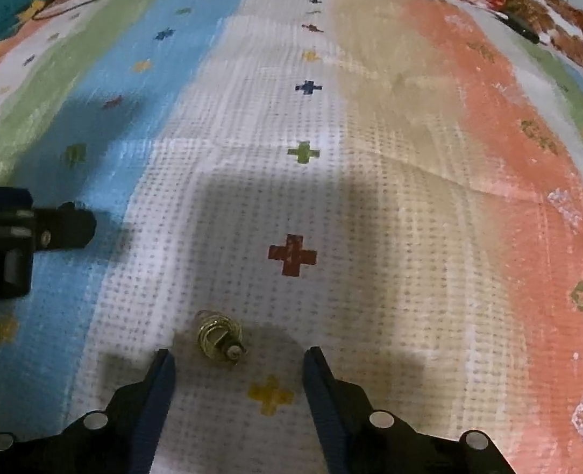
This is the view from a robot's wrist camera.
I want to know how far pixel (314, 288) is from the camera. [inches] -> The depth is 5 inches.
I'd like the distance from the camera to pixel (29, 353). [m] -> Pixel (29, 353) sits about 0.11 meters away.
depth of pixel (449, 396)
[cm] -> Roughly 11 centimeters from the viewpoint.
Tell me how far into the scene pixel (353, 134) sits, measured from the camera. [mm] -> It's roughly 179 millimeters from the lens.
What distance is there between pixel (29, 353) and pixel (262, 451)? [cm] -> The distance is about 12 centimeters.
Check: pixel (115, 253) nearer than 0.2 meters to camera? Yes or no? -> Yes.
